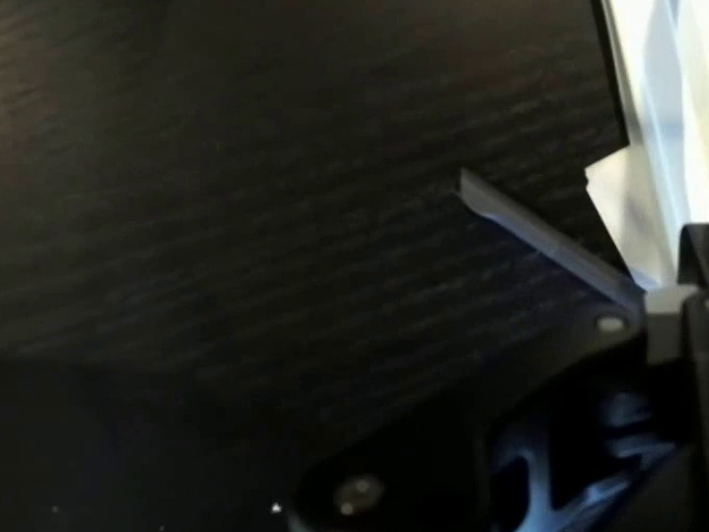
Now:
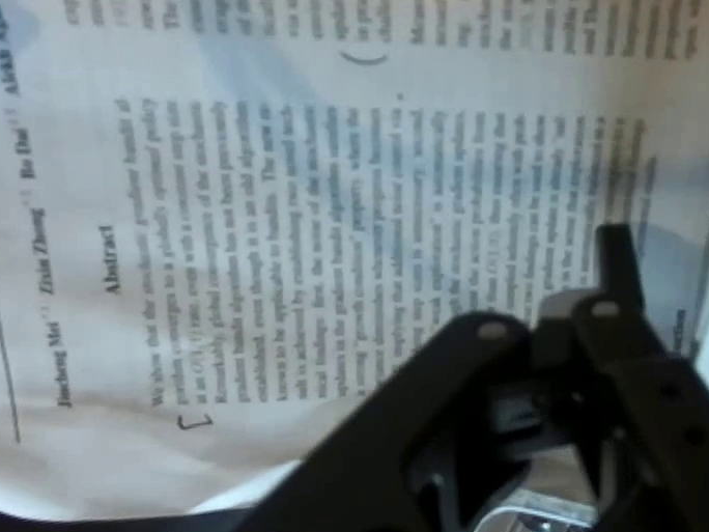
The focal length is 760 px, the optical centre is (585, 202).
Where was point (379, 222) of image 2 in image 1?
out of view
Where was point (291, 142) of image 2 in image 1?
out of view
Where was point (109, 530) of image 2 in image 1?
out of view
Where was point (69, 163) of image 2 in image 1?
out of view
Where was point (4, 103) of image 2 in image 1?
out of view
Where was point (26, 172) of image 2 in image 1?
out of view
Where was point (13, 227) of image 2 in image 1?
out of view
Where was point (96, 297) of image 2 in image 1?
out of view
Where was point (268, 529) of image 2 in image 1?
on the gripper
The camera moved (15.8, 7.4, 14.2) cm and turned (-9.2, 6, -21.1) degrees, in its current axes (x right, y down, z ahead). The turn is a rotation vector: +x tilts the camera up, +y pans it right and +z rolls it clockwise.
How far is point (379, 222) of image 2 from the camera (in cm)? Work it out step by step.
Same point in image 1: out of view, so can't triangulate
Estimated depth: about 16.5 cm
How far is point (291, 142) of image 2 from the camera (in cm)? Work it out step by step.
Same point in image 1: out of view, so can't triangulate
Estimated depth: about 15.6 cm
